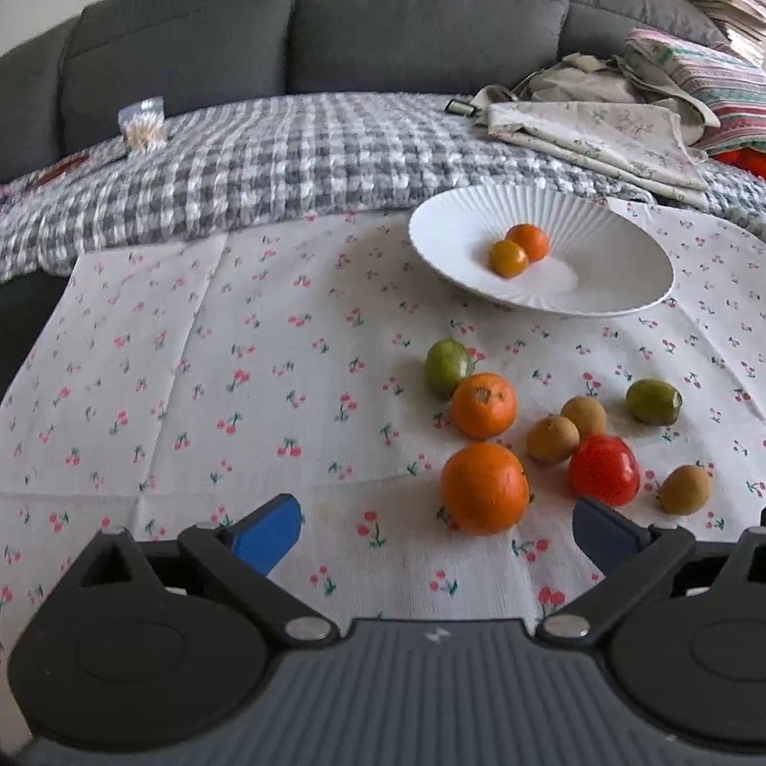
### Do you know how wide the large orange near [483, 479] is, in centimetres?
Something like 3.7 cm.

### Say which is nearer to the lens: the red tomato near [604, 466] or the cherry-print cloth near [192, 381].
That would be the red tomato.

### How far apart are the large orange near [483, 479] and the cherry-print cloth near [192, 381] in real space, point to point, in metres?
Best guess: 0.200 m.

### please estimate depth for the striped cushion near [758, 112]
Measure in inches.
It's 18.5 in away.

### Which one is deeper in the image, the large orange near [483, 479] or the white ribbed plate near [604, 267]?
The white ribbed plate is deeper.

